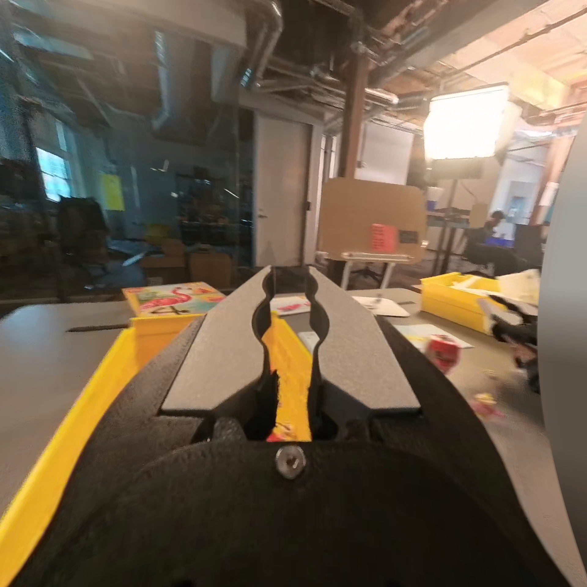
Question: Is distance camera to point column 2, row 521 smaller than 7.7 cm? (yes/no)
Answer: No

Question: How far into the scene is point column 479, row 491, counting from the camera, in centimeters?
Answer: 4.9 cm

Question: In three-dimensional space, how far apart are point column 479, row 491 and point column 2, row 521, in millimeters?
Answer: 211 mm

